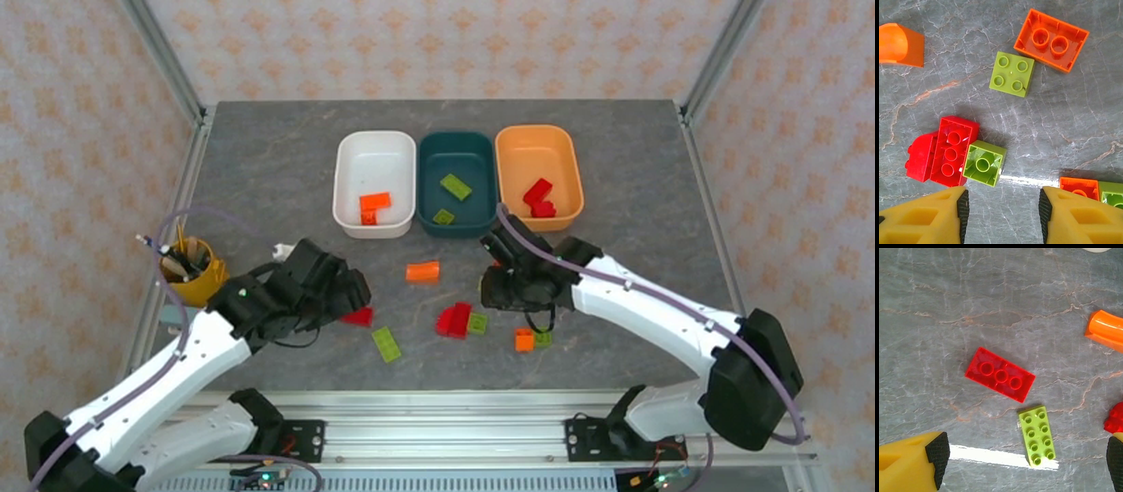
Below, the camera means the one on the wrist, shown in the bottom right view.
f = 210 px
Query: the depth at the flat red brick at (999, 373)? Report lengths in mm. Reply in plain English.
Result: The flat red brick at (999, 373) has a depth from the camera of 206 millimeters.
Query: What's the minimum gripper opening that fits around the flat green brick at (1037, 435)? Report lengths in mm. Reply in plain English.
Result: From the image, the width of the flat green brick at (1037, 435) is estimated at 32 millimeters.
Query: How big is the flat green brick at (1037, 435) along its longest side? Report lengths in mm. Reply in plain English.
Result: End to end, the flat green brick at (1037, 435) spans about 60 millimeters.
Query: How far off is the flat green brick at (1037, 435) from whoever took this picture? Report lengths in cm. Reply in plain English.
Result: The distance between the lens and the flat green brick at (1037, 435) is 23 centimeters.
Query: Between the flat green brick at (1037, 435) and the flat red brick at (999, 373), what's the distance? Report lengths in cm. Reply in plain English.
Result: The vector from the flat green brick at (1037, 435) to the flat red brick at (999, 373) has a length of 8 centimeters.
